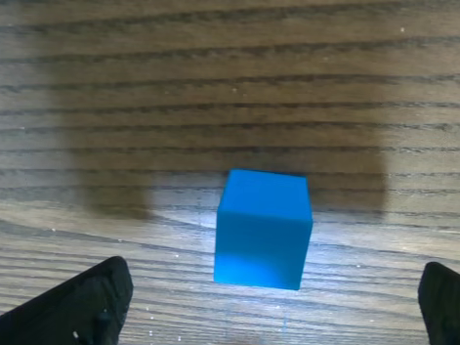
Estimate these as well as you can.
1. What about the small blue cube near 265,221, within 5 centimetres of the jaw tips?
yes
